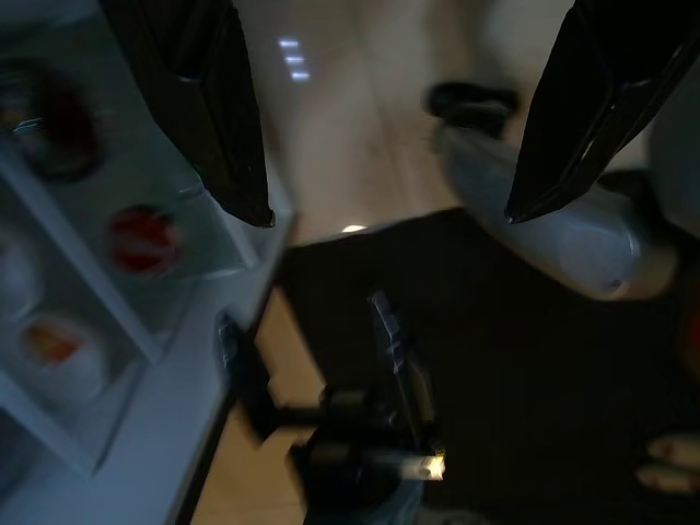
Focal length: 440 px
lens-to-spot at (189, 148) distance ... 7.8 cm
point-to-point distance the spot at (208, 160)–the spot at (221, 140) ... 0.6 cm
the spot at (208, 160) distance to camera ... 7.9 cm
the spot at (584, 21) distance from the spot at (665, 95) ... 1.8 cm
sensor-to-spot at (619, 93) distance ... 7.0 cm
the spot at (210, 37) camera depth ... 6.5 cm
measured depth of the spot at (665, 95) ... 7.0 cm
